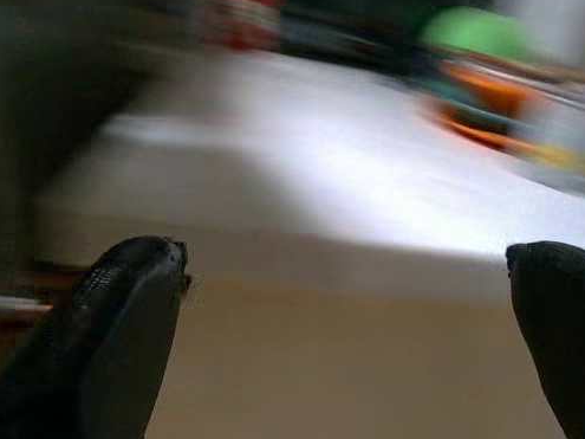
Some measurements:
Q: depth from camera for the spot at pixel (86, 290)
I need it in inches. Digits only.
A: 2.9
Q: Can you estimate how far the spot at pixel (572, 178) is from the blurred white counter located at (330, 167) (inches)? Digits only.
A: 8.9
Q: What's the z-distance of the blurred white counter located at (330, 167) from the camera (inches)? Digits only.
A: 14.5
Q: What is the direct line distance between the spot at pixel (388, 194) and the spot at pixel (25, 343) (inches)? Digits only.
A: 11.4
Q: Kindly provide the distance between the spot at pixel (21, 348) and the spot at pixel (86, 290). I need it in inches. Digits only.
A: 0.5
Q: How far is the spot at pixel (129, 257) from the spot at pixel (88, 336) (inches)? Digits only.
A: 0.8
Q: How far away from the viewer does the spot at pixel (21, 348) sit (inches)? Digits only.
A: 2.5
